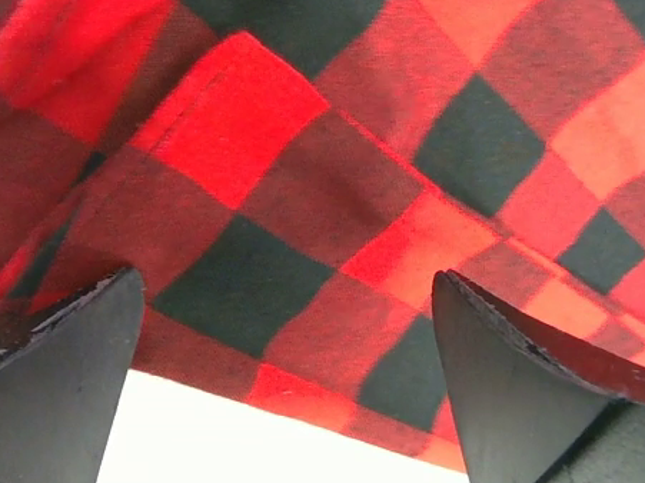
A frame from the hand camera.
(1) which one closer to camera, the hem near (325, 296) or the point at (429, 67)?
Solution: the point at (429, 67)
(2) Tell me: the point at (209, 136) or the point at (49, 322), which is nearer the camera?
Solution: the point at (49, 322)
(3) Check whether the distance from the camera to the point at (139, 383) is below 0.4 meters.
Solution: yes
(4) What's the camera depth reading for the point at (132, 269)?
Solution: 0.141 meters
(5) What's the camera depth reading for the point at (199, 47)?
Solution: 0.123 meters
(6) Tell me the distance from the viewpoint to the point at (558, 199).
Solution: 0.191 meters
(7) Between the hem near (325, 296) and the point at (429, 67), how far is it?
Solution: 0.072 meters
